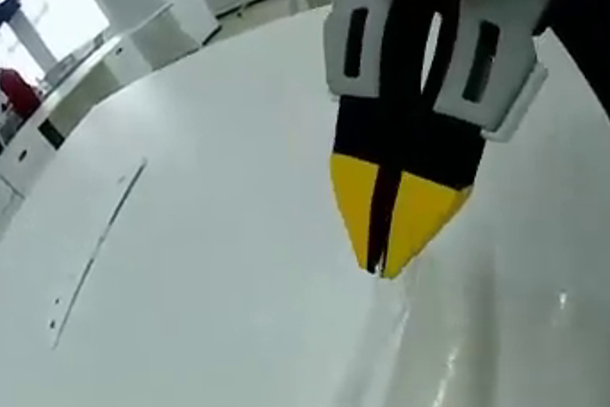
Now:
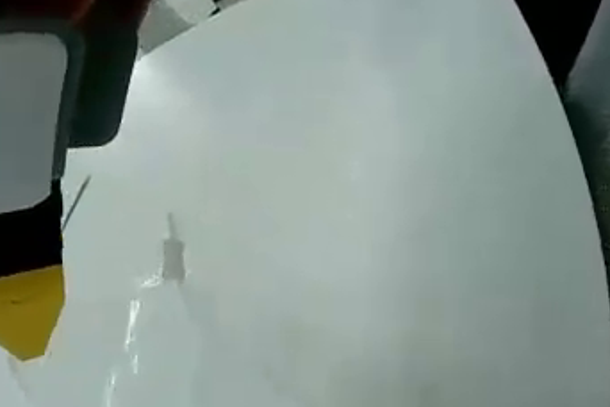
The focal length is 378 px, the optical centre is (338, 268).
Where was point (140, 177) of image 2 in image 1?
[225, 163]
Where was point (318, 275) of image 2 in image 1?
[464, 244]
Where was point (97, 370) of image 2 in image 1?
[203, 340]
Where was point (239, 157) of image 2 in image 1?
hidden
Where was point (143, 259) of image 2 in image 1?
[255, 234]
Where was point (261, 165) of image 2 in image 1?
hidden
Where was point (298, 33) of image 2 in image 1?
hidden
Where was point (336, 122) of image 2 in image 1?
hidden
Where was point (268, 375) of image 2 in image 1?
[435, 321]
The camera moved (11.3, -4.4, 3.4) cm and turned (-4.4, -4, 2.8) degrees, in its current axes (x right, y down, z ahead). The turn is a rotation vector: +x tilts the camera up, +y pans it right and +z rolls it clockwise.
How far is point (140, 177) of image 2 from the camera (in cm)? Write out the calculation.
Same point in image 1: (225, 163)
Lens distortion: too large to triangulate
Depth by eye ≈ 36.7 cm
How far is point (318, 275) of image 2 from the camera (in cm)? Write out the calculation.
Same point in image 1: (464, 244)
Lens distortion: small
Without the rotation = (464, 244) rotated by (4.4, 4, -2.8) degrees = (493, 207)
Disparity in x = 493 − 318 = 175 px
Pixels from centre = 493 − 338 = 155 px
Depth = (focal length × move right − pixels from centre × move ahead) / disparity = (378 × 11.3 − 155 × 3.4) / 175 = (4271.4 − 527) / 175 = 3744.4 / 175 = 21.4 cm
